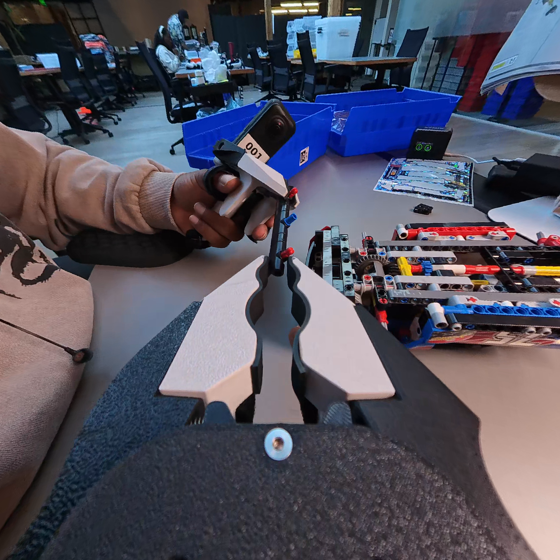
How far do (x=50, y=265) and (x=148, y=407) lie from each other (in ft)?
0.943

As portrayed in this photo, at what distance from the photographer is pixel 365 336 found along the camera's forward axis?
3.16 inches

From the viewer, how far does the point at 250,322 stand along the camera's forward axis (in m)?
0.087

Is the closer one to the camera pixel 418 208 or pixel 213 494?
pixel 213 494

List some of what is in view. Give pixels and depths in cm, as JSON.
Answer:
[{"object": "slim black beam", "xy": [280, 233], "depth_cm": 15.9}, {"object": "blue pin", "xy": [290, 218], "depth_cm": 16.7}, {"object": "sticker sheet", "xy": [424, 180], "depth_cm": 45.6}, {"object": "grey desk", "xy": [348, 194], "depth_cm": 43.6}, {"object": "half-built car", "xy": [439, 281], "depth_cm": 17.9}]

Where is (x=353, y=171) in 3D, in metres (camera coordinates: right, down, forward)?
(0.162, -0.237, 0.515)

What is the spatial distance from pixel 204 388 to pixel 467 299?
0.579 ft

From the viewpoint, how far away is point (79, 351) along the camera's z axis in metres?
0.190

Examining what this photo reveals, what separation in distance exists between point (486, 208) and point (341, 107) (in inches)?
19.99

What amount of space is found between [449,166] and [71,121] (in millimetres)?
5133

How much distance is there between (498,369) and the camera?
0.194 meters

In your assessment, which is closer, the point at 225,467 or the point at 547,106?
the point at 225,467

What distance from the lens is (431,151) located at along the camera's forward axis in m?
0.525

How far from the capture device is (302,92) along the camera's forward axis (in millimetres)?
3363

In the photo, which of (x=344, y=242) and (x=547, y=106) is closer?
(x=344, y=242)

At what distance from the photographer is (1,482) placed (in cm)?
13.3

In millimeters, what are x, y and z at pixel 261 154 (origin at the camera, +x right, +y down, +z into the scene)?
(-23, -160, 300)

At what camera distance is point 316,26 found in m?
3.356
